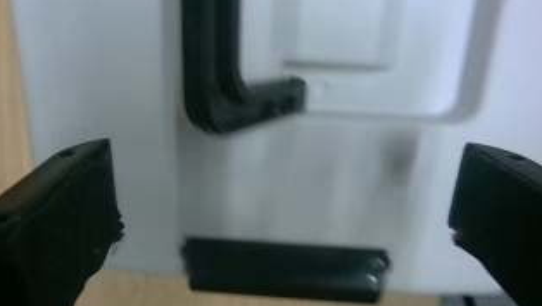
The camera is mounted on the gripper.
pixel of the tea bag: Not found
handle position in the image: column 223, row 51
